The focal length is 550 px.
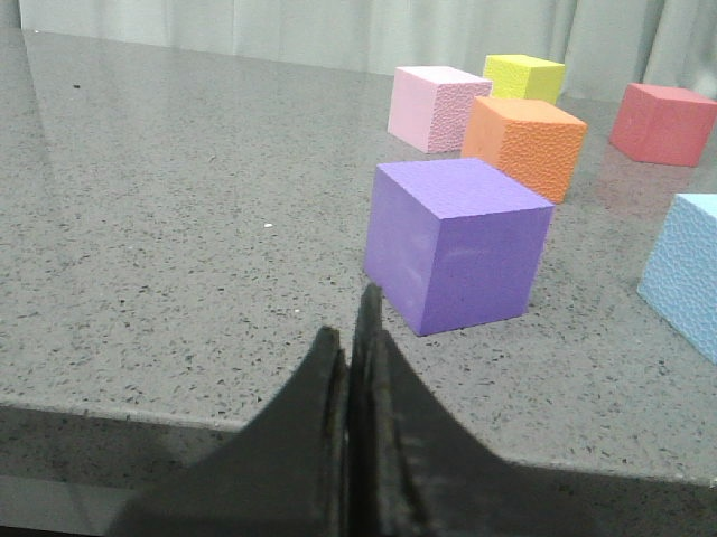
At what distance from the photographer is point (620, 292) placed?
299 millimetres

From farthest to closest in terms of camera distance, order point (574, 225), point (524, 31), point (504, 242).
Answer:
point (524, 31)
point (574, 225)
point (504, 242)

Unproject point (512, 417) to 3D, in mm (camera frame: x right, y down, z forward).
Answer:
(57, 65, 207)

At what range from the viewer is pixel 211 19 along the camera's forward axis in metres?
0.734

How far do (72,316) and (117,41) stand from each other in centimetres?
63.3

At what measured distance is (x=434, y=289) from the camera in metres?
0.234

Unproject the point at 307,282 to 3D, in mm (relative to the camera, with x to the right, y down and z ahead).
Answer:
(-26, 19, 274)

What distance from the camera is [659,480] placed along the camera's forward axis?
190 millimetres

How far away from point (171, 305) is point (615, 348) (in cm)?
20.2

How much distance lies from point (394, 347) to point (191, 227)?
229 millimetres

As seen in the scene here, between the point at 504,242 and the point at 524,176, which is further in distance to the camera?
the point at 524,176

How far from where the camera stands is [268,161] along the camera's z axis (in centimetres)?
41.5

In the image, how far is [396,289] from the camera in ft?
0.847

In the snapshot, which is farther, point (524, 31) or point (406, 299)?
point (524, 31)

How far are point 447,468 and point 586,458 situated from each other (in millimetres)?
151

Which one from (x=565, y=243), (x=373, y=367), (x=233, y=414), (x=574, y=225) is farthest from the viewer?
(x=574, y=225)

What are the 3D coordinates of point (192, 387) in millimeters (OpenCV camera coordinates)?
(-62, 53, 204)

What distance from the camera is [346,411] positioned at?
10.5 centimetres

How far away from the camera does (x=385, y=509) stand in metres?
0.065

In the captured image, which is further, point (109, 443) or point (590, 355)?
point (590, 355)

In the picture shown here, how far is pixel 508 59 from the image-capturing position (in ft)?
1.918

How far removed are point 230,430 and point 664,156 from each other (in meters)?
0.484

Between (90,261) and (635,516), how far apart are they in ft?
0.844
